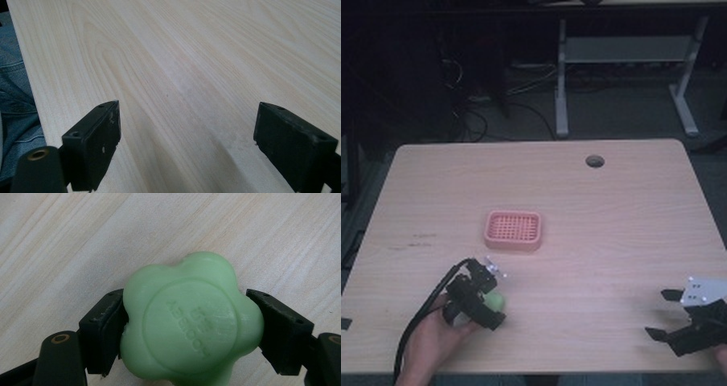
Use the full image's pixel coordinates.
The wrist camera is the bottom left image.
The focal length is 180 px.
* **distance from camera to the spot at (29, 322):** 0.107 m.
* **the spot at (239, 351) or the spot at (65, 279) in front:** The spot at (239, 351).
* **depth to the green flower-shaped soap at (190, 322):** 0.066 m.
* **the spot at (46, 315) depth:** 0.107 m.
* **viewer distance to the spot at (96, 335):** 0.064 m.
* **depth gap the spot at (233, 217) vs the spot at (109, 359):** 0.036 m.
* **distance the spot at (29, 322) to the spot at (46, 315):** 0.011 m.
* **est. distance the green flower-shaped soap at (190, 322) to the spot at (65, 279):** 0.085 m.
